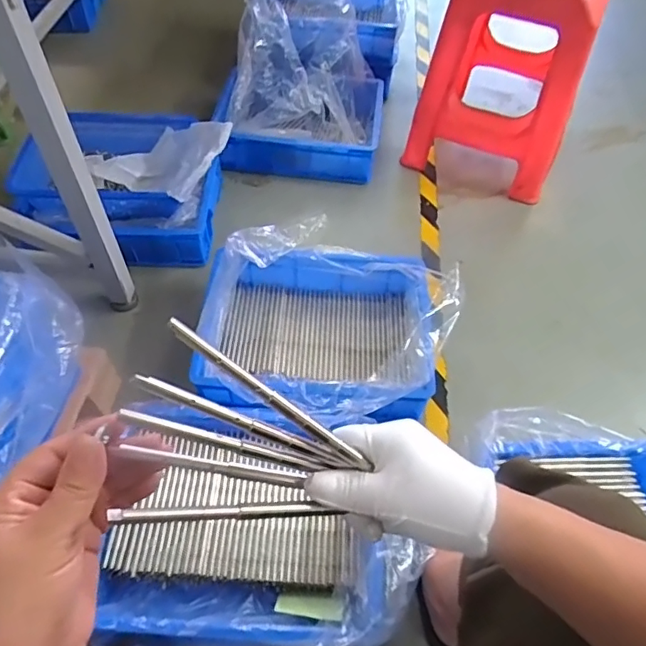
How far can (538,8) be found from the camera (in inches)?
44.68

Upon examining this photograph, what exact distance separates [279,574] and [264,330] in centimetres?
44.0

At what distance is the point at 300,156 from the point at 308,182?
0.089 m

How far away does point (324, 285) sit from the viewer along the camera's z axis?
1.107m

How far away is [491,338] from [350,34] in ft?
2.909

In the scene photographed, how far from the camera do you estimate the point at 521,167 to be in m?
1.366

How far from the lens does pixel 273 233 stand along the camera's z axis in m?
1.026

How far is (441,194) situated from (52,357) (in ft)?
3.362

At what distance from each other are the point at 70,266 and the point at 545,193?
1839 mm

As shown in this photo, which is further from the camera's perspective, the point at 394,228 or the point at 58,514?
the point at 394,228

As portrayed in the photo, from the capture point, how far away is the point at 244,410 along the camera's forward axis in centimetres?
86.6

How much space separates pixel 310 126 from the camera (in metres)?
1.391

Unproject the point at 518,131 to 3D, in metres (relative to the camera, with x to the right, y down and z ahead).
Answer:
(0.475, -0.465, 1.300)

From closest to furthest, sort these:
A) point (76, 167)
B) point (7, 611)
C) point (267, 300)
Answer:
point (7, 611) → point (76, 167) → point (267, 300)

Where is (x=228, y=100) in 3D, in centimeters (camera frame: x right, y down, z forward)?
(-24.0, -56.6, 134.9)

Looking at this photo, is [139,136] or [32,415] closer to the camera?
[32,415]

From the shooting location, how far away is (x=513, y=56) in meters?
1.663

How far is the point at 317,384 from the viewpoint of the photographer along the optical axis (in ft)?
2.858

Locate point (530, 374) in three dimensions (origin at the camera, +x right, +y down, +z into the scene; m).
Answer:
(0.446, 0.111, 1.155)

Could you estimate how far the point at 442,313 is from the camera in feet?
3.638

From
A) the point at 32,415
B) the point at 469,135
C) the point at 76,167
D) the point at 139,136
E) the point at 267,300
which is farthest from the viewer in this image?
the point at 469,135

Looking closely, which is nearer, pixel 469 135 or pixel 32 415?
pixel 32 415

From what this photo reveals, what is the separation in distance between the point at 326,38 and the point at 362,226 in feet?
1.737
